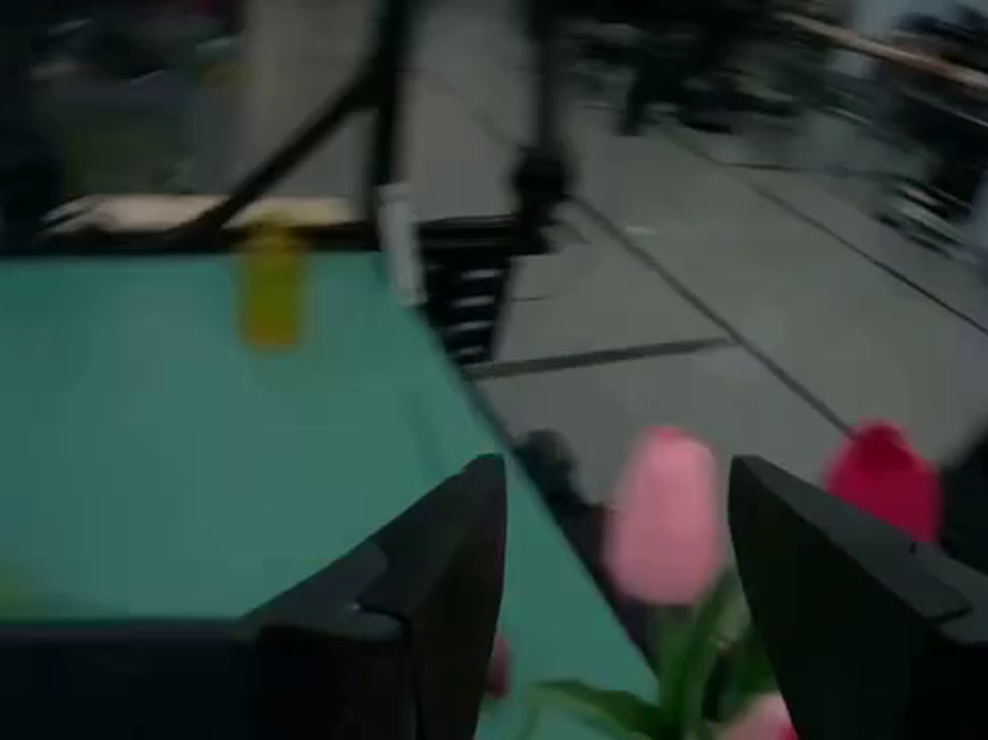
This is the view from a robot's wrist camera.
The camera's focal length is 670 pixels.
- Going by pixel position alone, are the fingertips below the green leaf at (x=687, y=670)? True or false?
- False.
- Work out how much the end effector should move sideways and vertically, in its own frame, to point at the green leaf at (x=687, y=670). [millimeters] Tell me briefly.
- Go 23 millimeters to the right and 84 millimeters down.
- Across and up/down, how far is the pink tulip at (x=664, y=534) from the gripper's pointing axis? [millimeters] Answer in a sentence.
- Move the gripper 14 millimeters to the right and 38 millimeters down.
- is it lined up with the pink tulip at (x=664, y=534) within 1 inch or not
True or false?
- False
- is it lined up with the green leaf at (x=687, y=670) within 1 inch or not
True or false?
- False
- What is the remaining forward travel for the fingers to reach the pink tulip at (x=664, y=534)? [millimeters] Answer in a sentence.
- The fingertips would draw level with the pink tulip at (x=664, y=534) after a forward move of 44 millimeters.
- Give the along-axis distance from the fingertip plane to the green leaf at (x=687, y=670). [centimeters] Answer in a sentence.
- The along-axis distance from the fingertips to the green leaf at (x=687, y=670) works out to 4.9 centimeters.
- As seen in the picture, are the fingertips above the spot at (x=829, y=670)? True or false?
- True.
